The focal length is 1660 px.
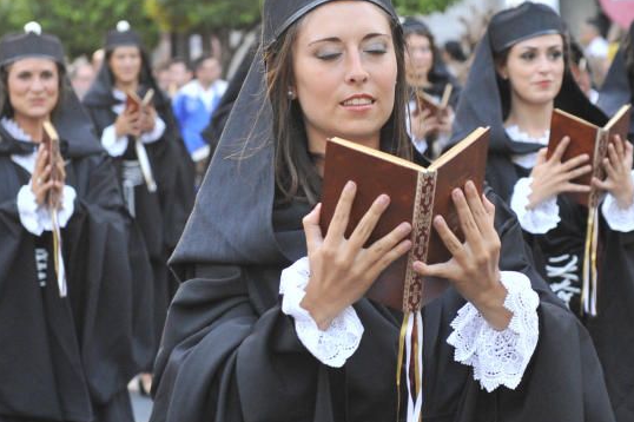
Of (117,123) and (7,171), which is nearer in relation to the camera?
(7,171)

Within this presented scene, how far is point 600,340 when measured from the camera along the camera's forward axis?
18.5 feet

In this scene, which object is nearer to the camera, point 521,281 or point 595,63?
point 521,281

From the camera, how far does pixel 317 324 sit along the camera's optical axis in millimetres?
2877

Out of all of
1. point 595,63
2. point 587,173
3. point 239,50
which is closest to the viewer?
point 587,173

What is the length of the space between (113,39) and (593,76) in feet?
11.1

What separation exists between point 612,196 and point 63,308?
1978 millimetres

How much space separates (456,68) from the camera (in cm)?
1589

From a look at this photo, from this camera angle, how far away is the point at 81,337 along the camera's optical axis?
600 centimetres

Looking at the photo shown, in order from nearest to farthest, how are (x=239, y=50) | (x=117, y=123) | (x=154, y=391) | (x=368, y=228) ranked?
(x=368, y=228), (x=154, y=391), (x=117, y=123), (x=239, y=50)

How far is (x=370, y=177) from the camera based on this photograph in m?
2.74

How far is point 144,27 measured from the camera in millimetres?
40375

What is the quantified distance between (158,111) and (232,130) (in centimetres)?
812

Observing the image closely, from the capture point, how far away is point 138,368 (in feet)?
19.9

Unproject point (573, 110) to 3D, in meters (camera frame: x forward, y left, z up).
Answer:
(5.60, -0.86, 0.34)

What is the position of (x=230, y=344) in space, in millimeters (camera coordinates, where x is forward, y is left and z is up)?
(3040, 158, -244)

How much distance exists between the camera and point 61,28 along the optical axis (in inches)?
1539

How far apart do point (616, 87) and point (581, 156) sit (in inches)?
51.2

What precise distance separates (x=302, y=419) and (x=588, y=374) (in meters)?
0.57

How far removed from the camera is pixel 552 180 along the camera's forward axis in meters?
5.23

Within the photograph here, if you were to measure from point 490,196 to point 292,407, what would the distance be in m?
0.67

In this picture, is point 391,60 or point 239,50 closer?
point 391,60

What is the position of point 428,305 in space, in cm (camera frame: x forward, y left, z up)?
(316, -21, -18)
